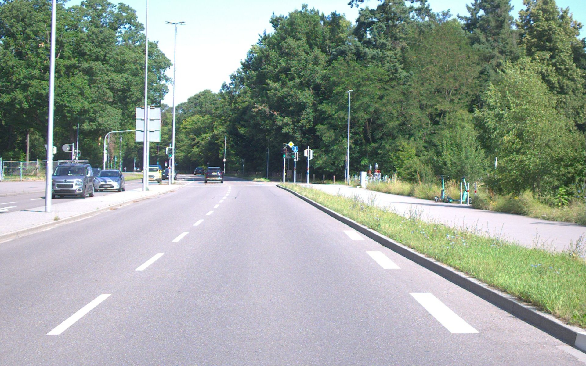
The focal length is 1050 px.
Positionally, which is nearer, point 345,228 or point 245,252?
point 245,252

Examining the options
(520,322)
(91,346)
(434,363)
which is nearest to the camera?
(434,363)

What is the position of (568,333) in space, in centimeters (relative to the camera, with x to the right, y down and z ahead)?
(242, 134, 913)

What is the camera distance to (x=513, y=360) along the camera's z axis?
824 centimetres

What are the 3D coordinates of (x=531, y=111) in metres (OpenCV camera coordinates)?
(9.01, -2.53, 39.17)

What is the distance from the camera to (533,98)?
3920 cm

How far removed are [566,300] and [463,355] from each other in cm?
197

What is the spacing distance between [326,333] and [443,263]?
5899 mm

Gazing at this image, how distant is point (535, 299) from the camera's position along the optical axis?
1058 centimetres

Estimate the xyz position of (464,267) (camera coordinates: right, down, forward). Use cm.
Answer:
(234, 118, 1414)

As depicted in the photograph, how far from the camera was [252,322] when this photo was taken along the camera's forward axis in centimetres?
1026

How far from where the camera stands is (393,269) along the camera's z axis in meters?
15.4

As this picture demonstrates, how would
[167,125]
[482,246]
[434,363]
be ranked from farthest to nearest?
[167,125]
[482,246]
[434,363]

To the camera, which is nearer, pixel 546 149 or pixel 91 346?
pixel 91 346

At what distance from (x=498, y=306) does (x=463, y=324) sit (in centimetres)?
140

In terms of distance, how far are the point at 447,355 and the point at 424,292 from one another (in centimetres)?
413

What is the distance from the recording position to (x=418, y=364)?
8097mm

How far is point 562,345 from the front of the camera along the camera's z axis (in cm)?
897

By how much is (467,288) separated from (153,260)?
6056mm

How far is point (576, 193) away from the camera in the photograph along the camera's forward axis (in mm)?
33765

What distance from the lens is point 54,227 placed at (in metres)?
26.5

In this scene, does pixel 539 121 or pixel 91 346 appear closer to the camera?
pixel 91 346

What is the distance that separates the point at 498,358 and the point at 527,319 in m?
2.19
